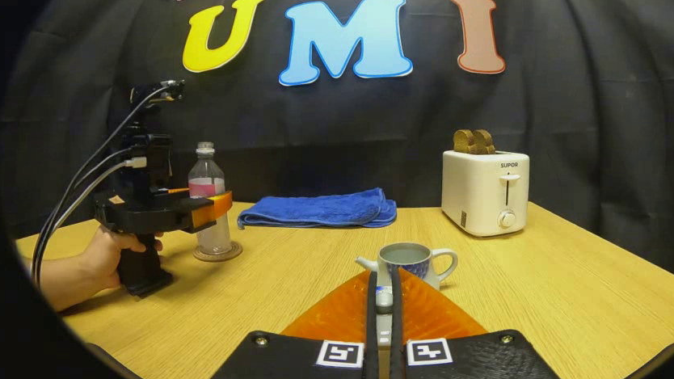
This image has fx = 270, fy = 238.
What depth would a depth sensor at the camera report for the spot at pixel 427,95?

~563 mm

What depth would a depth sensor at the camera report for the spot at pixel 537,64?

~485 mm

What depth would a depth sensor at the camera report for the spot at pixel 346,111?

~607 mm

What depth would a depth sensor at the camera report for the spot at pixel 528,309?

~196 mm

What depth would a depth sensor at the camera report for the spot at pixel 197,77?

~648 mm

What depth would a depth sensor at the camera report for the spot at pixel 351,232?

~509 mm

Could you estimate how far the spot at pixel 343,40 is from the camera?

~567 mm

